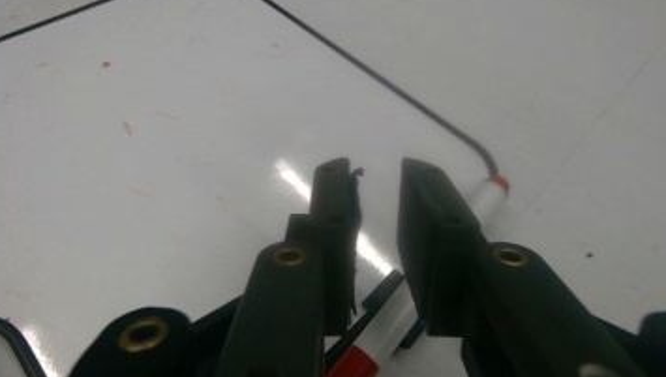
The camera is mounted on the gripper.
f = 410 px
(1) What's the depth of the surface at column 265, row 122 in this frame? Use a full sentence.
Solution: In camera coordinates, the surface at column 265, row 122 has a depth of 16.8 centimetres.
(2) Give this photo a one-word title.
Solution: Grasping
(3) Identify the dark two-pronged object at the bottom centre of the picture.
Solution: It is a black robotic gripper with two fingers.
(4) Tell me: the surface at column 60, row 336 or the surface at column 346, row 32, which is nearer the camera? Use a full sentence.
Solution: From the camera's viewpoint, the closer of the surface at column 60, row 336 and the surface at column 346, row 32 is the surface at column 60, row 336.
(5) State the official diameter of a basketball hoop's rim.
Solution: 18 inches (about 46 cm)
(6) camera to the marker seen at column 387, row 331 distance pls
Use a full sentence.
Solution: Measured from the camera, the marker seen at column 387, row 331 is 11.4 centimetres away.
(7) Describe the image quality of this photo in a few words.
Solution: Slightly blurry and grainy, with glare
